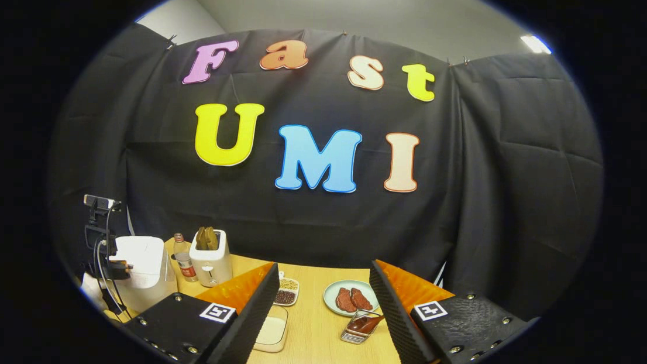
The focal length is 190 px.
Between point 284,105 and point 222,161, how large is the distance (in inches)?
15.43

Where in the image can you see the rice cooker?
(138, 261)

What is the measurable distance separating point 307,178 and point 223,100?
587mm

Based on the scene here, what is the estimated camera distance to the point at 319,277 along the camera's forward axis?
2.237 feet

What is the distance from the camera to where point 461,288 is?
0.58 meters

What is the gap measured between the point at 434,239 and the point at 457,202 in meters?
0.25

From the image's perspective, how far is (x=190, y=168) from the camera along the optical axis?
0.72m

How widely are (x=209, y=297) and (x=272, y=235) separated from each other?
0.79 m

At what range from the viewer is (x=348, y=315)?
1.477 feet

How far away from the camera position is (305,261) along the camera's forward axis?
846 mm

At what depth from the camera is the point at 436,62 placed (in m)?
0.84

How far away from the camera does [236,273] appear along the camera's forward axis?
0.62 meters

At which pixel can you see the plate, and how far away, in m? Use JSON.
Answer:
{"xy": [351, 296], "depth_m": 0.539}

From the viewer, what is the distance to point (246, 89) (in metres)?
0.72

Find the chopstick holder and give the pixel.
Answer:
[358, 330]

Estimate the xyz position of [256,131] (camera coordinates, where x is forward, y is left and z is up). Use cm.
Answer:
(75.4, 28.9, 24.7)

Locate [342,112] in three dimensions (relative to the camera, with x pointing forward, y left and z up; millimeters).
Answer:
(790, -85, 356)
